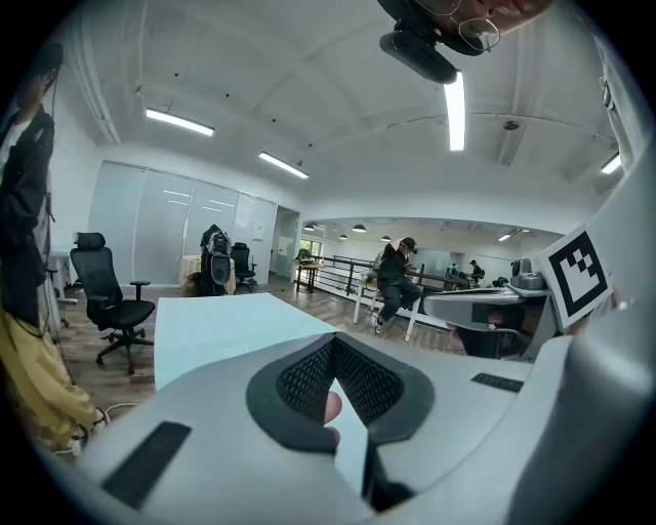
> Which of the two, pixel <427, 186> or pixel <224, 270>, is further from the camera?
The more distant is pixel <427, 186>.
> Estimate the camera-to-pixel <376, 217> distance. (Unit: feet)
About 11.2 feet from the camera.
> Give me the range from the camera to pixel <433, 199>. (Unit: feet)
About 8.6 feet from the camera.
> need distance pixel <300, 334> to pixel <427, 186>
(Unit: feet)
Around 11.5 feet.
